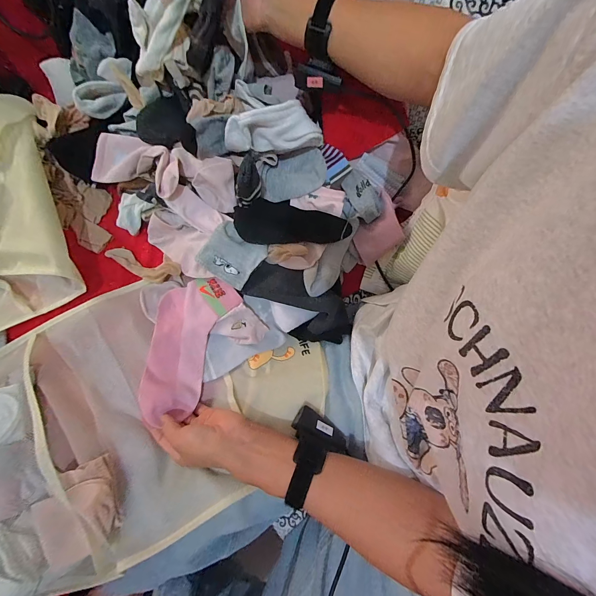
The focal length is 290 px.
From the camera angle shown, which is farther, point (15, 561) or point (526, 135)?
point (15, 561)

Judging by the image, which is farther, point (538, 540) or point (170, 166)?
point (170, 166)

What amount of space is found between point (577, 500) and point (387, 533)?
0.648 feet

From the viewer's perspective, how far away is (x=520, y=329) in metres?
0.183

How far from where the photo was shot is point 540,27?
0.199 m

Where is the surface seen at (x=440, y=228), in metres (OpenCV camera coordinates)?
(0.223, -0.108, 0.459)

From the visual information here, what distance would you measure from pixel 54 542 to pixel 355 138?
70.9 cm

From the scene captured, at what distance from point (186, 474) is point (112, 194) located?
0.487 metres

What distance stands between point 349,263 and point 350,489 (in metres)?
0.353

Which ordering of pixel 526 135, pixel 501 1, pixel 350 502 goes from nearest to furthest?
pixel 526 135, pixel 350 502, pixel 501 1

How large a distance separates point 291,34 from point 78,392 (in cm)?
58.7

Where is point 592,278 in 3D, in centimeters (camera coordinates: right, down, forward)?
(15.8, -1.1, 15.7)

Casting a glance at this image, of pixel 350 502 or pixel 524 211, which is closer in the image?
pixel 524 211

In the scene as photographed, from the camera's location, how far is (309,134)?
17.23 inches

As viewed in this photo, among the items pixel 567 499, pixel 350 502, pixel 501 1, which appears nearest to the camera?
pixel 567 499

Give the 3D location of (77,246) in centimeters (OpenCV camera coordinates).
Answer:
(-37.8, -8.8, 50.3)

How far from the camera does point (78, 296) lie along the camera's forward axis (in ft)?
1.458

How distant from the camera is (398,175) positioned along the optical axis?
20.76 inches

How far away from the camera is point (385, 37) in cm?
34.6

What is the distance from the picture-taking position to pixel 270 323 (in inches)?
18.87

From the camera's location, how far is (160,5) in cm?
39.3

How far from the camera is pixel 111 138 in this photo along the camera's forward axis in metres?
0.490

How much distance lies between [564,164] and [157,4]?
51.5 cm
